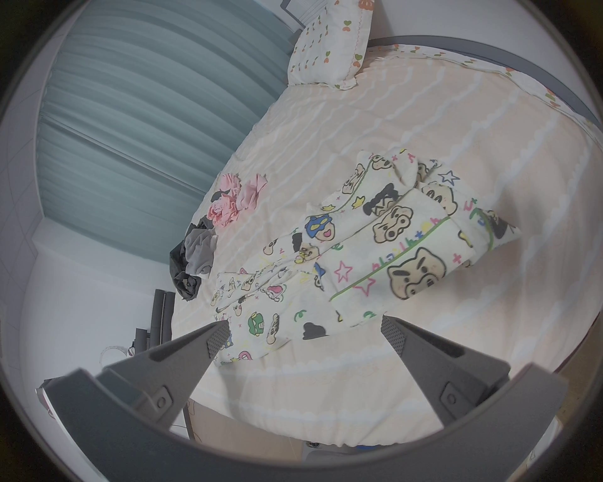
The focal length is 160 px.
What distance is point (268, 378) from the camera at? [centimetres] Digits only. 23.4
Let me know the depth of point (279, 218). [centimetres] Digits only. 35.6
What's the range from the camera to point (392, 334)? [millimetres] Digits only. 75
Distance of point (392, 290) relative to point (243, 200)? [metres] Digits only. 0.449
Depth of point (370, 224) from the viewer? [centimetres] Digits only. 17.9
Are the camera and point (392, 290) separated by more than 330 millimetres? no
